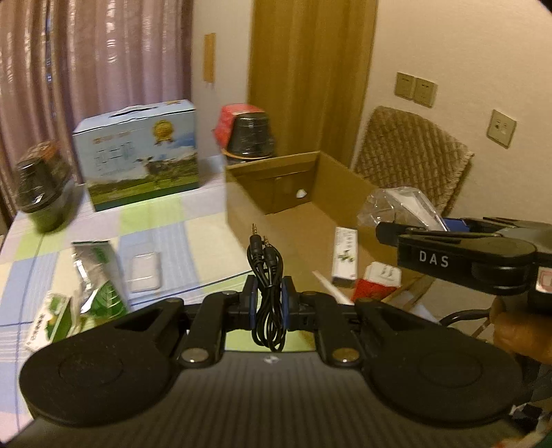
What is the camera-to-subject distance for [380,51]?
0.760 m

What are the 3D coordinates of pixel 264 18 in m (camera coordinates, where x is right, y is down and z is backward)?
(-0.018, -0.571, -0.571)

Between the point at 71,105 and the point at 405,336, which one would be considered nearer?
the point at 405,336

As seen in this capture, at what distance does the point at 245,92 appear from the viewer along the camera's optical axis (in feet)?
2.336

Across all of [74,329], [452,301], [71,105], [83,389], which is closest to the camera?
[83,389]

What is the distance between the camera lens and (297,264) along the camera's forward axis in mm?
281

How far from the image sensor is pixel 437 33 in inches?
20.91

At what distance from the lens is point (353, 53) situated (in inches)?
30.11

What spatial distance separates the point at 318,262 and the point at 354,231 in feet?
0.316

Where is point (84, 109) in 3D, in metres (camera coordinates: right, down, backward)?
(-1.027, -0.609, -1.048)

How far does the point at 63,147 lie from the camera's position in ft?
3.453

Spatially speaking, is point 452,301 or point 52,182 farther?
point 452,301

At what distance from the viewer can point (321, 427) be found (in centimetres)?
3.7

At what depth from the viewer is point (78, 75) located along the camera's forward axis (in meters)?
0.917

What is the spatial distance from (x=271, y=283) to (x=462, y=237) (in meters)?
0.115

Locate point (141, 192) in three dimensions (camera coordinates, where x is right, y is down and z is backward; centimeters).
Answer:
(-30.0, -6.3, -54.4)

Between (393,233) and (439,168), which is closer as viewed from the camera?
(393,233)

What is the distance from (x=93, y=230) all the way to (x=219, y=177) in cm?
34.8

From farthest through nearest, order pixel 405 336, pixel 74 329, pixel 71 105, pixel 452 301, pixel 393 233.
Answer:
pixel 71 105
pixel 452 301
pixel 74 329
pixel 393 233
pixel 405 336

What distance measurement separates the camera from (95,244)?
392mm

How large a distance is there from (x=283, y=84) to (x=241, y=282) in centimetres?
61.8

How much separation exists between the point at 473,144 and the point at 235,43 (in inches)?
31.97

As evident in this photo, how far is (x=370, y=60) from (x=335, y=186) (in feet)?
2.220
